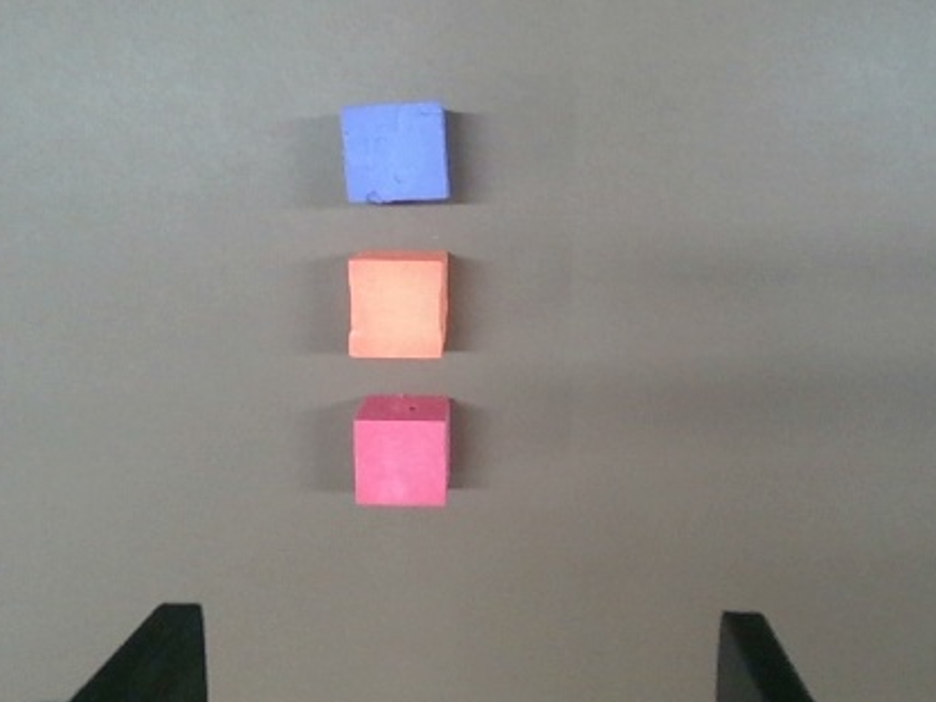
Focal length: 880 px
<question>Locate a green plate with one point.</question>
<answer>There isn't a green plate in this view.</answer>
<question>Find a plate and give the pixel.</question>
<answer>I don't see the plate anywhere in the frame.</answer>
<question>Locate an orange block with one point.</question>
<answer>(401, 302)</answer>
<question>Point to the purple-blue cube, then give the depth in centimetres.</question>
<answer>(397, 154), 53.6 centimetres</answer>
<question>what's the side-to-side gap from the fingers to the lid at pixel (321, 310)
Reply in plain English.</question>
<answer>This photo doesn't show any lid.</answer>
